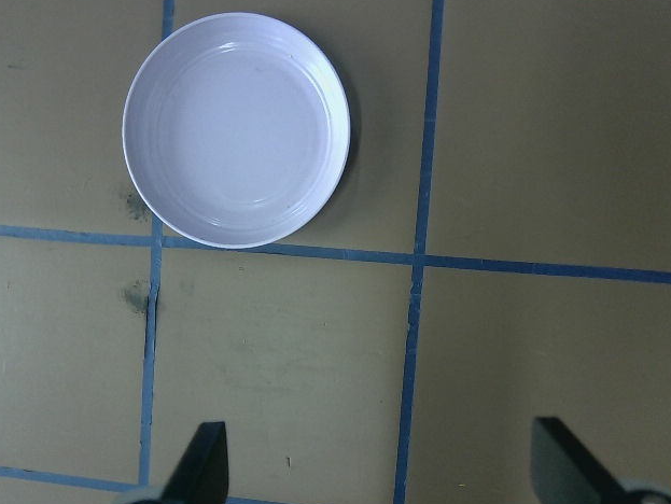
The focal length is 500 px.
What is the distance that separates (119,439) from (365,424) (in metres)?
0.236

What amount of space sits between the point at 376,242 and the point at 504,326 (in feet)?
0.437

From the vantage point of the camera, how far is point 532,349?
432 mm

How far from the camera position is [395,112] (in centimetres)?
43.4

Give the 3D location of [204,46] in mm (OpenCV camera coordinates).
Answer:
(-115, -180, 435)

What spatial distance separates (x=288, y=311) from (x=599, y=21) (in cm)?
36.5

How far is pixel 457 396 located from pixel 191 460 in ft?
1.171

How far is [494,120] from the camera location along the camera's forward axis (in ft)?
1.396

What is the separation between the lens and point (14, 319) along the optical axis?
18.99 inches

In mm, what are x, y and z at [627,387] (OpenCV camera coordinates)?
(251, 116, 425)

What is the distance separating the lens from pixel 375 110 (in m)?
0.436

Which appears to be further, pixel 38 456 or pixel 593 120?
pixel 38 456

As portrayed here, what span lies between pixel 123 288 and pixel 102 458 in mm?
166

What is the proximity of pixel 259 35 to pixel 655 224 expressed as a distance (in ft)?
1.226

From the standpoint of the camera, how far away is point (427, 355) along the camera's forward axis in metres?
0.442

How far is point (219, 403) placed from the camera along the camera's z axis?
0.464 meters

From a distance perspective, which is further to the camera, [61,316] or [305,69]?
[61,316]

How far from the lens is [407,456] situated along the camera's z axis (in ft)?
1.469

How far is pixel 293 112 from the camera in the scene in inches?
17.33

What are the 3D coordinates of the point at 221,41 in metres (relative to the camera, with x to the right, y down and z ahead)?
(-0.100, -0.184, 0.434)

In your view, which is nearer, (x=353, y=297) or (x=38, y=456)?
(x=353, y=297)
